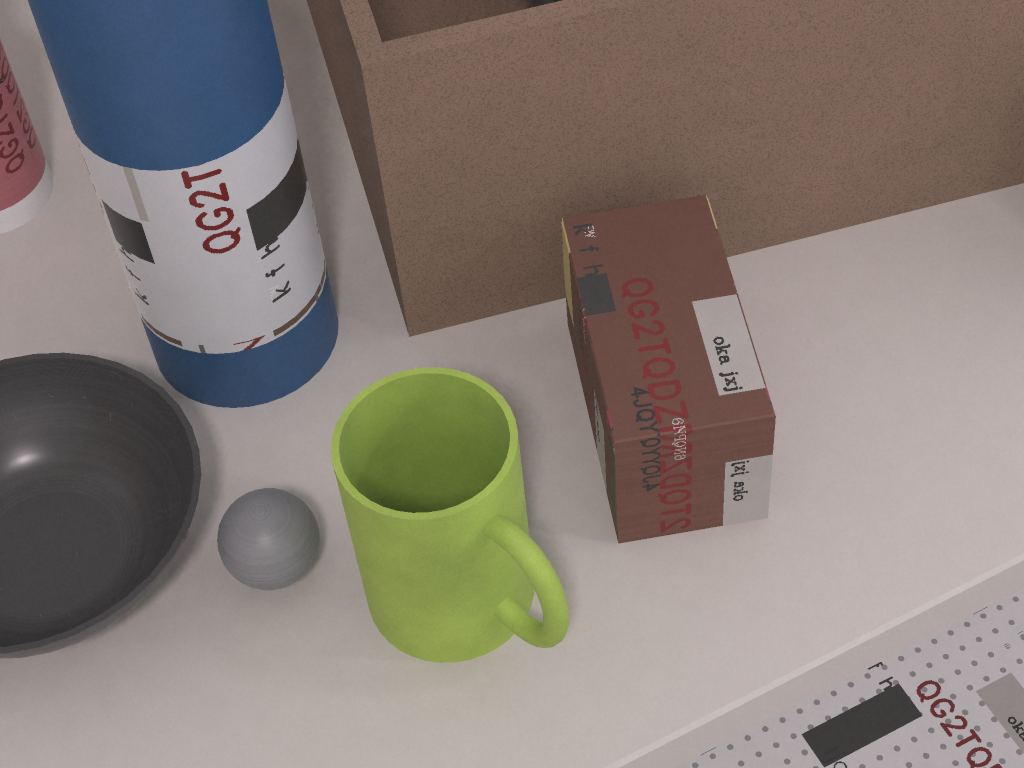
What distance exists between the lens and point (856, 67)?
800 mm

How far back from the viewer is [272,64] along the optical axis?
2.371ft

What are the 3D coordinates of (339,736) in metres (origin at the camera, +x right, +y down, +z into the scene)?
(-0.069, 0.141, 0.735)

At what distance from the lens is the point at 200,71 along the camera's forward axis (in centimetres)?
68.6

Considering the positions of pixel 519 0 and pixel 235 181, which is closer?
pixel 235 181

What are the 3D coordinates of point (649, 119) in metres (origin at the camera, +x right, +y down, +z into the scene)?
(0.059, -0.114, 0.791)

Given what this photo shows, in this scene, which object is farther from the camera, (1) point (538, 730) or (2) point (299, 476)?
(2) point (299, 476)

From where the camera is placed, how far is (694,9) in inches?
29.48

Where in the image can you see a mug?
[453, 553]

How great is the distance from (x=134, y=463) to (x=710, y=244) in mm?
270

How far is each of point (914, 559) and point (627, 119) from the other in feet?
0.730

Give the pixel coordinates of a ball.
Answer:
[268, 539]

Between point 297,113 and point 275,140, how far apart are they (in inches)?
8.71

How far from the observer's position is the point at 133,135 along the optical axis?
0.704 meters

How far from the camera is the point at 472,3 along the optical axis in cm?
99.6

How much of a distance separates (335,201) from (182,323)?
148 mm

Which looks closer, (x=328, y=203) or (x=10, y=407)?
(x=10, y=407)

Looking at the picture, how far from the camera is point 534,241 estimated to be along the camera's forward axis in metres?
0.831

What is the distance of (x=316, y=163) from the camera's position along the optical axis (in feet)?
3.063
